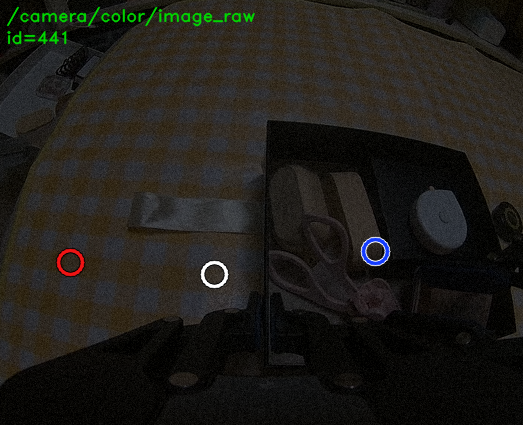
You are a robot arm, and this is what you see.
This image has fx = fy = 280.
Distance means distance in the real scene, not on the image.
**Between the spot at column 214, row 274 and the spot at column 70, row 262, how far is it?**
approx 13.5 centimeters

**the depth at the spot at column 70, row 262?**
I'd say 20.6 centimeters.

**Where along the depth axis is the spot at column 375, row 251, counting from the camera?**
It's about 19.3 centimeters away.

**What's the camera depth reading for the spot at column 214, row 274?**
It's roughly 21.5 centimeters from the lens.

